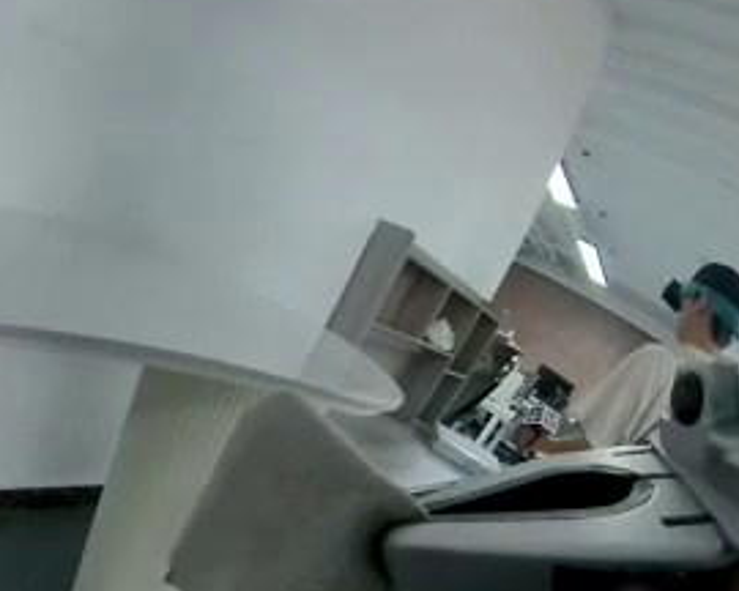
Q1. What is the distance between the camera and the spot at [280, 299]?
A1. The spot at [280, 299] lies at roughly 1.20 m from the camera.

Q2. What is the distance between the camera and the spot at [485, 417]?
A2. The spot at [485, 417] lies at roughly 4.11 m from the camera.

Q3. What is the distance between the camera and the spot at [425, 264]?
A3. The spot at [425, 264] lies at roughly 1.46 m from the camera.

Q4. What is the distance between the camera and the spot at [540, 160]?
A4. The spot at [540, 160] lies at roughly 2.10 m from the camera.

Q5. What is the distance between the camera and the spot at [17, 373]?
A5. The spot at [17, 373] lies at roughly 0.67 m from the camera.

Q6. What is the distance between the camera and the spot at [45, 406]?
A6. The spot at [45, 406] lies at roughly 0.74 m from the camera.

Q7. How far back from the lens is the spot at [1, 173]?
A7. Relative to the camera, the spot at [1, 173] sits at a depth of 0.57 m.

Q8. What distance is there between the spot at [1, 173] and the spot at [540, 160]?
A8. The estimated distance from the spot at [540, 160] to the spot at [1, 173] is 2.11 m.

